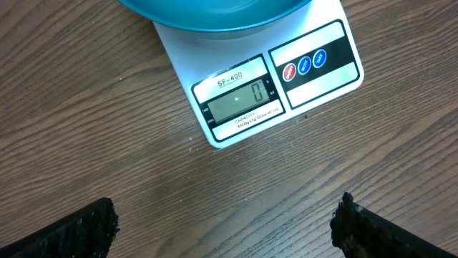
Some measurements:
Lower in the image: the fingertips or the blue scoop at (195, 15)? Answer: The fingertips.
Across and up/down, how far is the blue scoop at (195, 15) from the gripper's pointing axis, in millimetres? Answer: left 27, up 72
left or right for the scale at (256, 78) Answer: right
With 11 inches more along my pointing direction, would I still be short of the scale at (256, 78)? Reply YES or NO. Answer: NO.
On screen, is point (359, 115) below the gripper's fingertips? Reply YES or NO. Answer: NO.
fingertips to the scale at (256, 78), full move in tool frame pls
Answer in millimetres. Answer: right 24, up 23, forward 130
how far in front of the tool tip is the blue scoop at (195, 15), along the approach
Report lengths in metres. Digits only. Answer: 0.134
